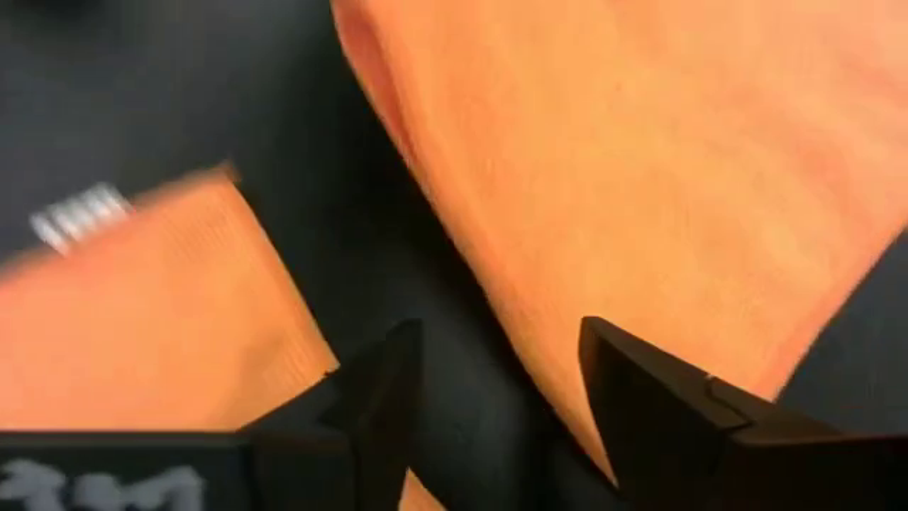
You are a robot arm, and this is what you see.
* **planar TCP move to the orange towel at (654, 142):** right 5.8 centimetres, up 3.7 centimetres
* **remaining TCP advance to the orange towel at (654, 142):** 6.8 centimetres
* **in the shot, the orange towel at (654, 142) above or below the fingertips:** above
